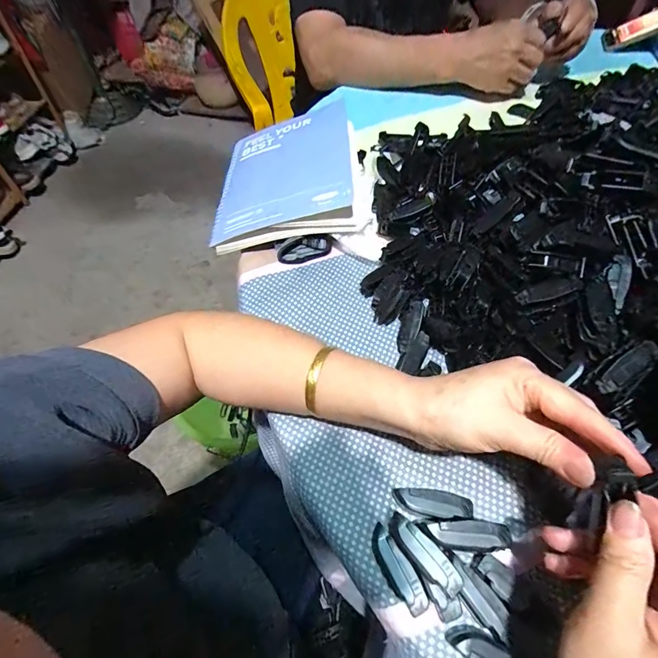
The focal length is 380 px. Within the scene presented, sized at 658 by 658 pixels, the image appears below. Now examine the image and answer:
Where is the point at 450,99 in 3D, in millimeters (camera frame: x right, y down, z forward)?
(197, -373, 614)

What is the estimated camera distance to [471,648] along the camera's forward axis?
22.5cm

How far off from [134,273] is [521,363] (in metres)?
1.859

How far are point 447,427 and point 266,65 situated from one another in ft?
5.172

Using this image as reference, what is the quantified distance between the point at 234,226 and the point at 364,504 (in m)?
0.313

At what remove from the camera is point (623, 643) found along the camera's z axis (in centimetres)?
15.8

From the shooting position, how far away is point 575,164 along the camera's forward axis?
1.021ft

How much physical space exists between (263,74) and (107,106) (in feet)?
4.735

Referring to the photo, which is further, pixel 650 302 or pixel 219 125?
pixel 219 125

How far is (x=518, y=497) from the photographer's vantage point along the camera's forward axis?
28.5 cm

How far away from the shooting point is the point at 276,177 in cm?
51.0

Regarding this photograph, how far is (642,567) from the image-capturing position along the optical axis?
0.172 metres

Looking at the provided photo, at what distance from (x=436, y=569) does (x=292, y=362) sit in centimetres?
17.1

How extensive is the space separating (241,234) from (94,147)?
2.483 meters

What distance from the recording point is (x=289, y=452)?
30.8cm

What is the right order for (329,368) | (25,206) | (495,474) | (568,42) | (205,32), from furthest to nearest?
(205,32) → (25,206) → (568,42) → (495,474) → (329,368)

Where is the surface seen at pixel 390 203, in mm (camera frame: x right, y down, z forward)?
(71, -145, 435)

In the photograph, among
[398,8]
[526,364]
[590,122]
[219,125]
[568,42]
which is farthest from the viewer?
[219,125]

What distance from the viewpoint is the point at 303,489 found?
0.294 metres

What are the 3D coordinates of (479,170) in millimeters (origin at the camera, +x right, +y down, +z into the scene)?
(165, -173, 412)

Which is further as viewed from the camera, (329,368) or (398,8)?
(398,8)

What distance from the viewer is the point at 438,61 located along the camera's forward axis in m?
0.612

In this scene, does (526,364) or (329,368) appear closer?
(526,364)
